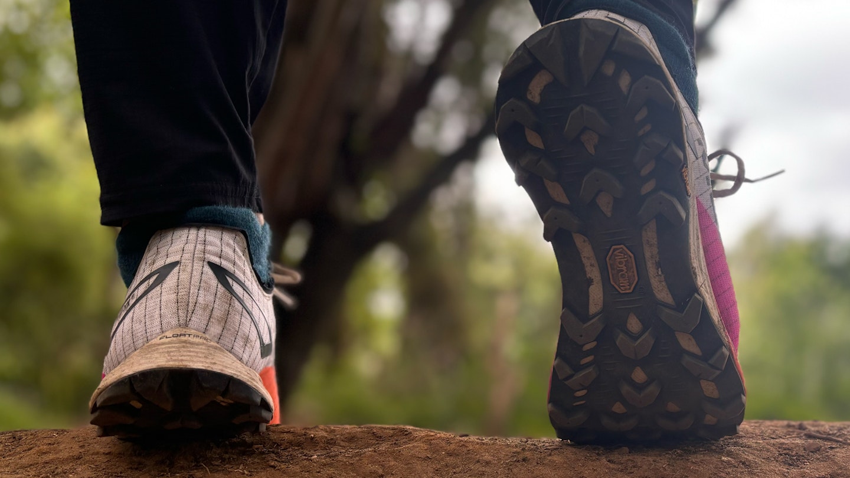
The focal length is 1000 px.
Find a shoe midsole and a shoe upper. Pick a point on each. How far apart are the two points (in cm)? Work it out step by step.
Shoe midsole: pixel (183, 358), depth ≈ 46.9 cm
Shoe upper: pixel (196, 297), depth ≈ 50.4 cm
Gap in the image plane ≈ 2.7 cm
Depth gap = 50.4 - 46.9 = 3.5 cm
Straight-line distance = sqrt(gap in the image plane^2 + depth gap^2) = sqrt(2.7^2 + 3.5^2) = 4.4 cm
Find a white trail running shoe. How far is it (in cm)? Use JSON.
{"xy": [191, 341], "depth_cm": 48.2}
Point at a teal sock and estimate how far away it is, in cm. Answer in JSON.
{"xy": [195, 216], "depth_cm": 52.5}
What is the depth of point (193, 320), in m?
0.50
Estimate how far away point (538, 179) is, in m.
0.55
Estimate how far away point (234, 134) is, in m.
0.54
